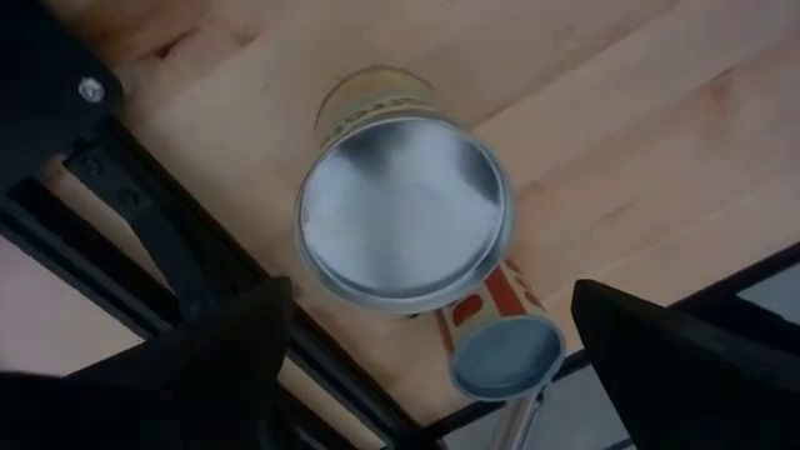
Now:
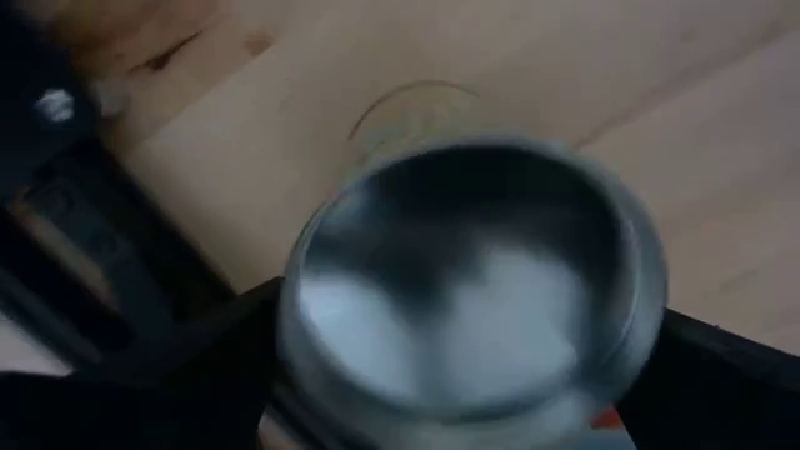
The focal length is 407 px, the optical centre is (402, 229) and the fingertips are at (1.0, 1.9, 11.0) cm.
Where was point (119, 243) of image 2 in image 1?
[141, 198]
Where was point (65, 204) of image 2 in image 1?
[97, 168]
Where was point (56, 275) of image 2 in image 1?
[87, 226]
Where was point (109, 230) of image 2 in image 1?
[133, 187]
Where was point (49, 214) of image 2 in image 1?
[84, 175]
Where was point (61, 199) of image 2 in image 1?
[94, 164]
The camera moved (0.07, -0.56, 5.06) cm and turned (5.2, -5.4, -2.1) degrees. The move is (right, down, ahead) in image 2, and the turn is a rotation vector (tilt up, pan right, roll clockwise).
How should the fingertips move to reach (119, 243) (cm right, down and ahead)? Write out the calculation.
Same point in image 1: (141, 198)
Lens distortion: small
With the camera's turn undone = (141, 198) rotated by (-5.2, 5.4, 2.1) degrees = (194, 227)
Shift in x = 194 - 119 = 75 px
Pixels from centre = 194 - 402 = -208 px
Depth = (focal length * move right - pixels from centre * move ahead) / shift = (407 * 0.07 - (-208) * 5.06) / 75 = (28.49 - (-1052.48)) / 75 = 1080.97 / 75 = 14.4 cm
Right of the camera: about -10.2 cm
Down from the camera: about 0.5 cm
Offset = (right, down, depth) - fingertips = (-10.2, 0.5, 14.4) - (1.0, 1.9, 11.0) = (-11.2, -1.4, 3.4) cm
Between the fingers? no
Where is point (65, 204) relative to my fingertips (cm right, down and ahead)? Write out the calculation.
Same point in image 1: (97, 168)
Lens distortion: small
With the camera's turn undone = (97, 168) rotated by (-5.2, 5.4, 2.1) degrees = (157, 198)
Shift in x = 157 - 65 = 92 px
Pixels from centre = 157 - 402 = -245 px
Depth = (focal length * move right - pixels from centre * move ahead) / shift = (407 * 0.07 - (-245) * 5.06) / 92 = (28.49 - (-1239.7)) / 92 = 1268.19 / 92 = 13.8 cm
Right of the camera: about -11.6 cm
Down from the camera: about -0.9 cm
Offset = (right, down, depth) - fingertips = (-11.6, -0.9, 13.8) - (1.0, 1.9, 11.0) = (-12.6, -2.8, 2.8) cm
Between the fingers? no
